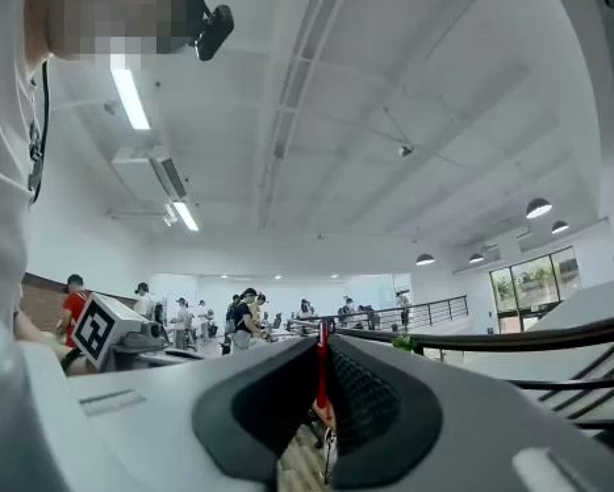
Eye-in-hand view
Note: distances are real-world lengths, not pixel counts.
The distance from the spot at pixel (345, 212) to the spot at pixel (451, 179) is 2.84m.
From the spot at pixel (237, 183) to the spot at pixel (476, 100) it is 4.47m.
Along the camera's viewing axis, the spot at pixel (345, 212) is 5.30m out.
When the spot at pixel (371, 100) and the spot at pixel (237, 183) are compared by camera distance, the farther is the spot at pixel (237, 183).
